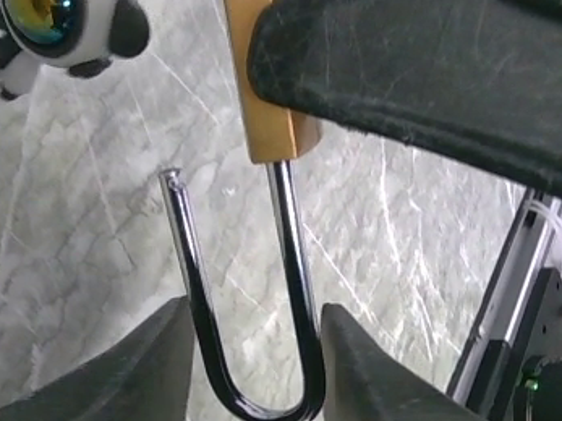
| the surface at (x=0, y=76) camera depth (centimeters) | 15.5 |
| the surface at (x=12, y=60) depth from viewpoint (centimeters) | 15.1 |
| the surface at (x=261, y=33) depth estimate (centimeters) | 8.9 |
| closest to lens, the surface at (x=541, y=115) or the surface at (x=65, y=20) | surface at (x=541, y=115) |
